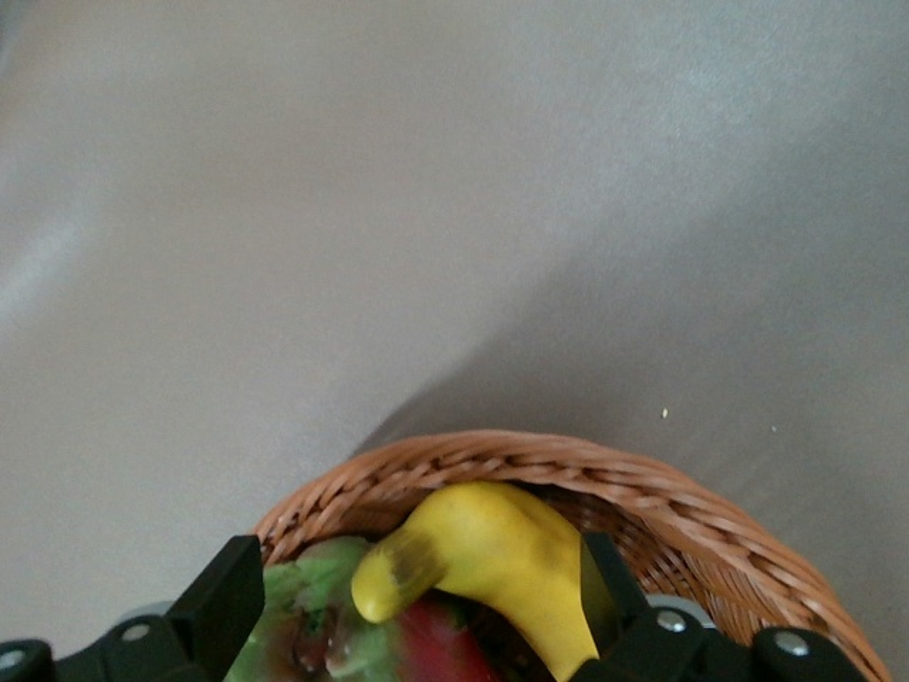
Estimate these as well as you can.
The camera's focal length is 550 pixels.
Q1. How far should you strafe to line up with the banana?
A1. Right by 1.8 cm.

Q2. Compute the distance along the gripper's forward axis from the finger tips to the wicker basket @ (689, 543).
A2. Roughly 0.6 cm.

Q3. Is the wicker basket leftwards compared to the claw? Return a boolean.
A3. False

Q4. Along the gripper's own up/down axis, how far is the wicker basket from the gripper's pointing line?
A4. Down by 0.4 cm.

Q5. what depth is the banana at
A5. Roughly 16.7 cm.

